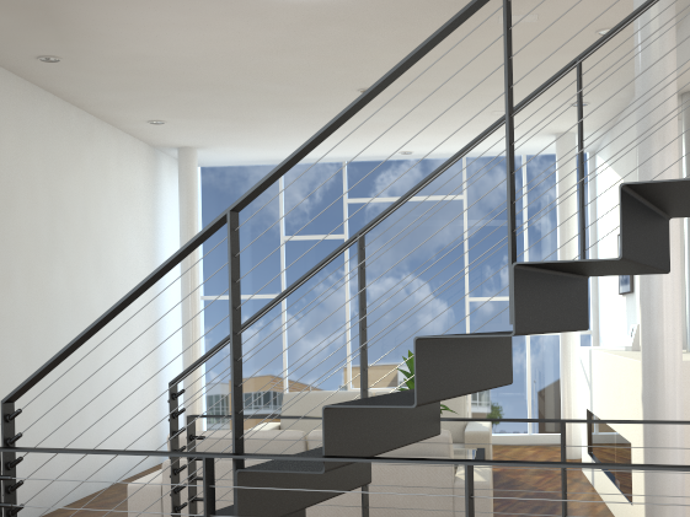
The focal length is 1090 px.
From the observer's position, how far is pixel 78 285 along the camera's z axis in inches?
264

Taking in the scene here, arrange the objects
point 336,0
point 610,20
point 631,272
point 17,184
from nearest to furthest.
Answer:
point 631,272 → point 336,0 → point 610,20 → point 17,184

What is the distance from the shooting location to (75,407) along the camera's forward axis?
6.58 meters

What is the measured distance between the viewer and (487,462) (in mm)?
2447

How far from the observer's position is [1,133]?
5.74 m

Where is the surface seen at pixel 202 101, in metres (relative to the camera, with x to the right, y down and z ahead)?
(-0.86, -0.95, 6.72)

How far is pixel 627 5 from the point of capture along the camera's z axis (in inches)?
191

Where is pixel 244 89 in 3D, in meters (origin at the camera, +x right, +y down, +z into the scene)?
(-0.58, -0.98, 6.39)

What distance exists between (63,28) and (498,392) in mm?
5194

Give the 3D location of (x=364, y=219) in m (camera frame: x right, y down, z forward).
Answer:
(0.17, -0.33, 9.26)

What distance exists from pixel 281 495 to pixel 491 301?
6.27 meters

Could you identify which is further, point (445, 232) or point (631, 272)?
point (445, 232)

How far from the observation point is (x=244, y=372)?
9.31m

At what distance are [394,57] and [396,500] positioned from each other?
2.34 metres

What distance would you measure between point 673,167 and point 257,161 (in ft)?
18.4

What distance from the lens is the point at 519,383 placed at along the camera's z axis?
9.02 m

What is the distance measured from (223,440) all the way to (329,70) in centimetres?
221

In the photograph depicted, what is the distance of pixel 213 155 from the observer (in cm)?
881

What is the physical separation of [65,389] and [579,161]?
160 inches

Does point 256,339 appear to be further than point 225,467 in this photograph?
Yes

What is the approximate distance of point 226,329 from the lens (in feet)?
30.7

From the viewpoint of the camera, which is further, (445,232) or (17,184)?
(445,232)

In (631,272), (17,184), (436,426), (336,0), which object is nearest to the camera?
(631,272)
